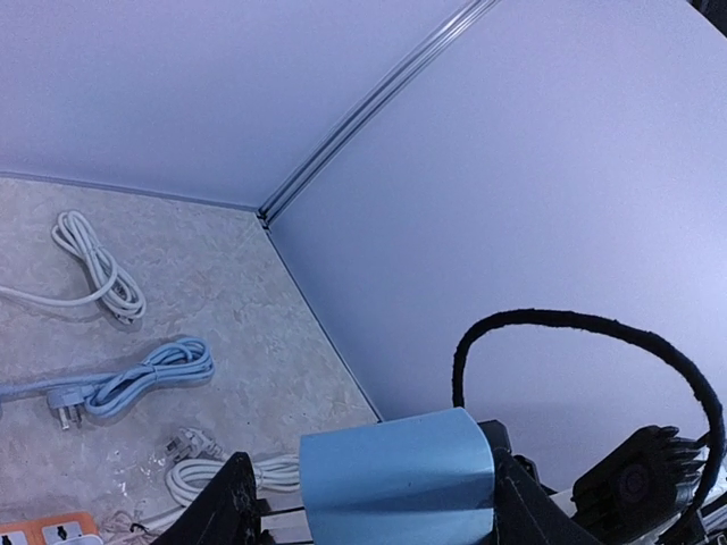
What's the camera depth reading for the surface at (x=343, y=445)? Approx. 83 millimeters
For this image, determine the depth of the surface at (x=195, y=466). Approx. 353 millimeters
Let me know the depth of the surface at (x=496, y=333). Approx. 639 millimeters
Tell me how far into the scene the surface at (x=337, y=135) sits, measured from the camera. Approx. 772 millimeters
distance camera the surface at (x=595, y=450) Approx. 544 millimeters
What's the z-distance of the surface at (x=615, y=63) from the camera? Approx. 530 millimeters
